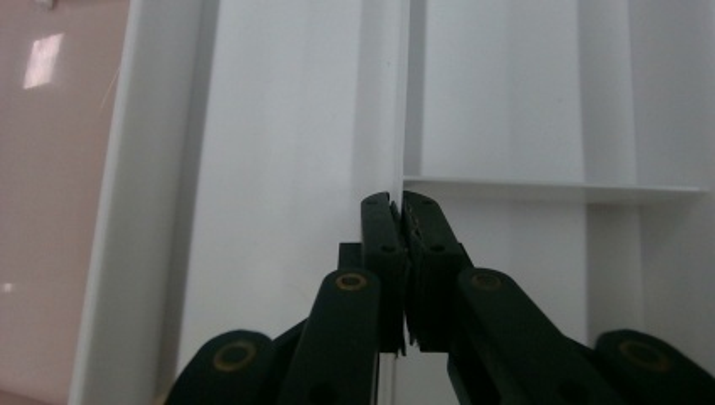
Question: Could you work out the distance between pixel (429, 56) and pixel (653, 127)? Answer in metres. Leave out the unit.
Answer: 0.102

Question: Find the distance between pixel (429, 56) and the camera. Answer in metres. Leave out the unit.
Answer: 0.173

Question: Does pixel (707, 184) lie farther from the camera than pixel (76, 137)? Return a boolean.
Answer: False

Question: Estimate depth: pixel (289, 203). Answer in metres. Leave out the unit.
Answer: 0.169

